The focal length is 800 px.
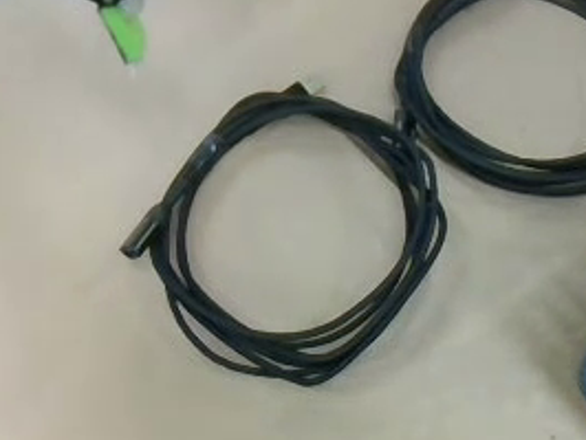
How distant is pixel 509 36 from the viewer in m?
0.496

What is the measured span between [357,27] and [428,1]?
0.170 ft

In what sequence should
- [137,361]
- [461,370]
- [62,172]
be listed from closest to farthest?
[461,370] < [137,361] < [62,172]

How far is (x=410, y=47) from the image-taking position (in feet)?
1.584

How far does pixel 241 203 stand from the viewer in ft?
1.543

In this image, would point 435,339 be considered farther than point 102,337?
No

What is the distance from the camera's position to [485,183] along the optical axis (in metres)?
0.452

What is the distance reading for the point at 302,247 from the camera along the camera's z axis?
0.452 meters

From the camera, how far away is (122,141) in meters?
0.505

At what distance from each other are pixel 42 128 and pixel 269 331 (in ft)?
0.716

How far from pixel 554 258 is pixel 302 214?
0.478 ft

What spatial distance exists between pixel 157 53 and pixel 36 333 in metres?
0.203

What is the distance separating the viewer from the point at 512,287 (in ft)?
1.384

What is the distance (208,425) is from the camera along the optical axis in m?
0.415

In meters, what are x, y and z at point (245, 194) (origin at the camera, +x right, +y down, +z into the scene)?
(-0.028, -0.015, 0.473)

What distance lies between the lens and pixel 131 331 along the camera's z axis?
447 millimetres

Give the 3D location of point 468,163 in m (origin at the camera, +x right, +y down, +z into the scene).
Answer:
(0.100, -0.033, 0.450)

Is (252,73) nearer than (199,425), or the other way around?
(199,425)

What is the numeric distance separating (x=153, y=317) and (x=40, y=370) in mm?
75

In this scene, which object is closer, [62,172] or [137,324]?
[137,324]

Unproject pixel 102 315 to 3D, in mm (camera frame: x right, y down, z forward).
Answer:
(-112, 54, 454)

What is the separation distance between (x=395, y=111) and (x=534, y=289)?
5.52 inches

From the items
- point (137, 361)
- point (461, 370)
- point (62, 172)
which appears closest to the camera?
point (461, 370)
